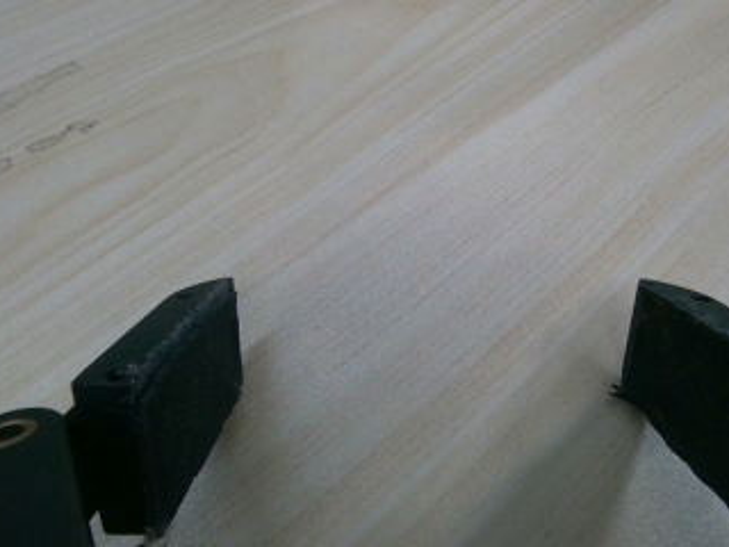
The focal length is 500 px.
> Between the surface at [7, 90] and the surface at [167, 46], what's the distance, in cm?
Roughly 5 cm.
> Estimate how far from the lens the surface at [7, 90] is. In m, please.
About 0.15 m from the camera.
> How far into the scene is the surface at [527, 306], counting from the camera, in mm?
Its depth is about 111 mm.
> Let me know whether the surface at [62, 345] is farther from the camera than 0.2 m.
Nope.
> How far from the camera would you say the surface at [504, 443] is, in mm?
That's 98 mm.
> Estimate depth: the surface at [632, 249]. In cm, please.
The camera is 12 cm from the surface at [632, 249].
